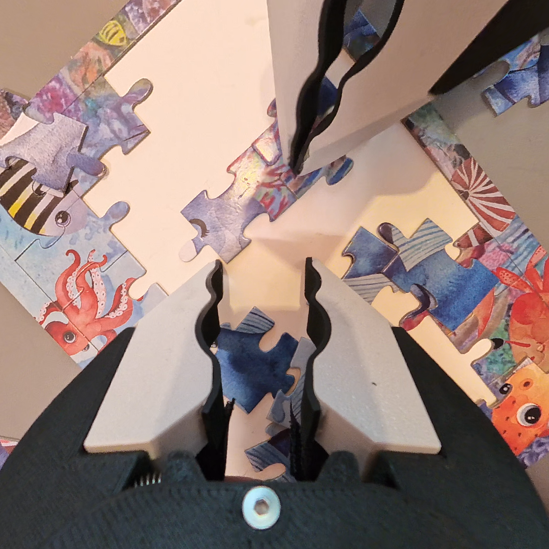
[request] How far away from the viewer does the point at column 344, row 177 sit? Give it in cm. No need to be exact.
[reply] 15
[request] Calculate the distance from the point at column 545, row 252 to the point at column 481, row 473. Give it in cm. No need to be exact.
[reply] 15
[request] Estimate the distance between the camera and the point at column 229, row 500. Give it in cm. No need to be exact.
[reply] 5
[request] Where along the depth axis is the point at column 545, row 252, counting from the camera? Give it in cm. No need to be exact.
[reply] 16
